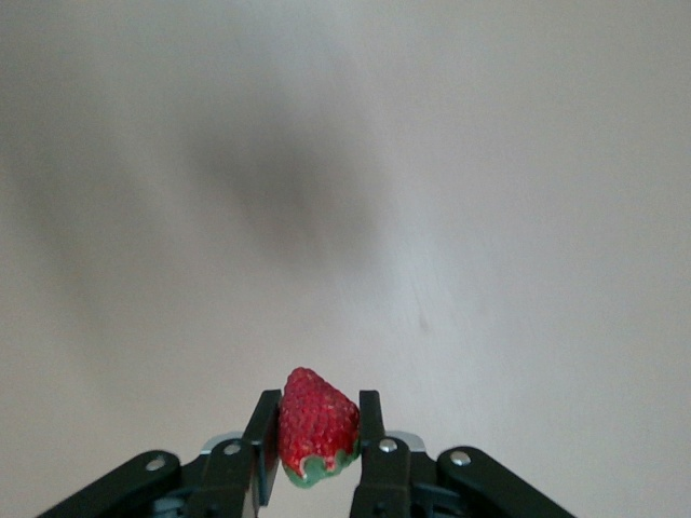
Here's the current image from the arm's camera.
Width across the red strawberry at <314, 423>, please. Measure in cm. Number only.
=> 2.6
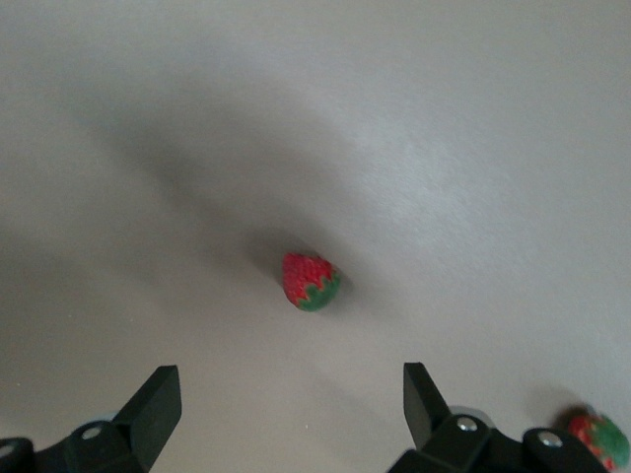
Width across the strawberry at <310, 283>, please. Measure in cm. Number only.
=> 3.2
